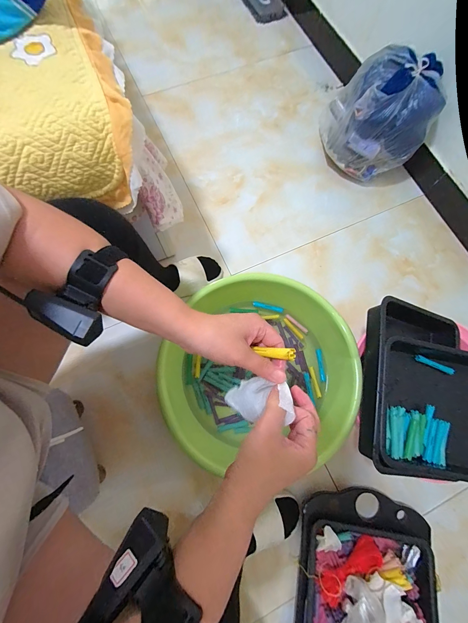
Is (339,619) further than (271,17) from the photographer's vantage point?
No

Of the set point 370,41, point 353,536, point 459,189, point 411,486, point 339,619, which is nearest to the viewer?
point 339,619

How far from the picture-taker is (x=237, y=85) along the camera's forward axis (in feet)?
3.369

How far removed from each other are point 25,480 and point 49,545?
152mm

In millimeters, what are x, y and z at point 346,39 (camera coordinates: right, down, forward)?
(412, -1002, 975)

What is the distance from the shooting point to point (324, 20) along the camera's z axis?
3.424 ft

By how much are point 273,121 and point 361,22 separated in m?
0.424

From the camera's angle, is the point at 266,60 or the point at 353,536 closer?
the point at 353,536

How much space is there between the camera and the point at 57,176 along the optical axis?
1.341ft

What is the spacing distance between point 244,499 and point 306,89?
1.336 meters

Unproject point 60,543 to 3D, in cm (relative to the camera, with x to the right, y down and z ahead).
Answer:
(-22.1, 29.6, 33.8)

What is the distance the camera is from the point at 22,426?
0.281 meters

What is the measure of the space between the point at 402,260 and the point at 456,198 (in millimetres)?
255

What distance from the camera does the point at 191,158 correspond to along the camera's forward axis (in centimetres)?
93.2

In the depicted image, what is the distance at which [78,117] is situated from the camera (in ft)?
1.266

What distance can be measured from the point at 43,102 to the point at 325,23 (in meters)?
1.259

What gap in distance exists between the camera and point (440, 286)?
2.757 feet

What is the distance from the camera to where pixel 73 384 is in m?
0.719

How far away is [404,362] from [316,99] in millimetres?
1021

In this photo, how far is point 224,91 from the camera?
1.008m

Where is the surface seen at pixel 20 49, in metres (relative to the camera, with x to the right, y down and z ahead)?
(-0.322, -0.397, 0.401)

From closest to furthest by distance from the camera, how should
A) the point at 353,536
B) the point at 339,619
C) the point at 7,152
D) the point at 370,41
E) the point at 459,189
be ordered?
the point at 7,152 < the point at 339,619 < the point at 353,536 < the point at 459,189 < the point at 370,41

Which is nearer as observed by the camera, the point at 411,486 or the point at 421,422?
the point at 421,422
